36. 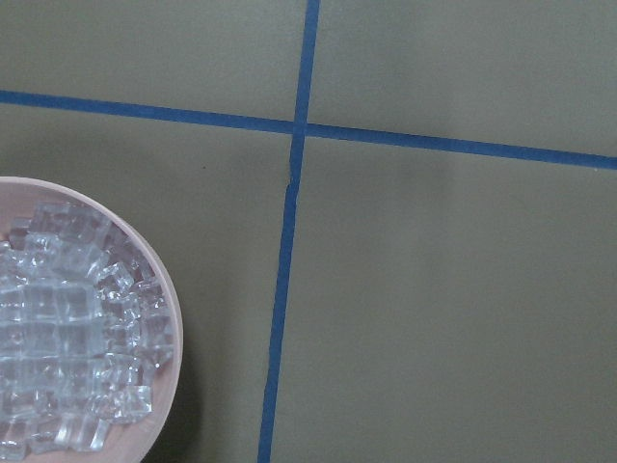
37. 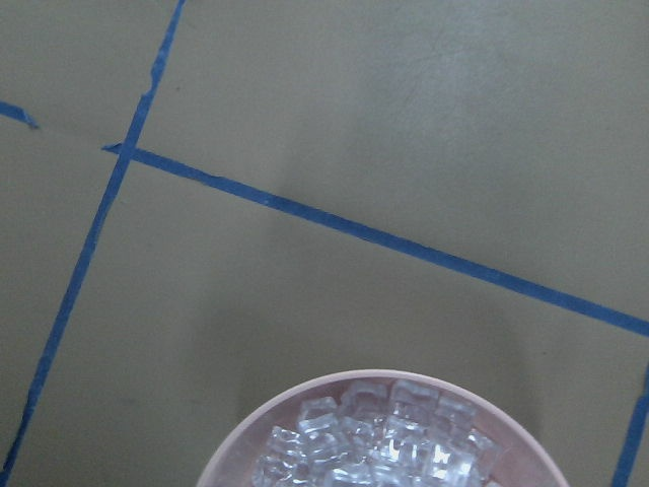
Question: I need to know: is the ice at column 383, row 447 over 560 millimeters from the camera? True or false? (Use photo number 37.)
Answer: false

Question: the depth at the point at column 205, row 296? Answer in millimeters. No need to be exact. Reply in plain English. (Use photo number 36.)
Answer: Close to 355 millimeters.

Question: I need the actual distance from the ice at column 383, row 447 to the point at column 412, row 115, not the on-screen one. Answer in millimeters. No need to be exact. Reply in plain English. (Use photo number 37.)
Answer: I get 225 millimeters.

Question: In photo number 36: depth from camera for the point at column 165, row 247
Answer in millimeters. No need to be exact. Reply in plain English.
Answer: 354 millimeters.

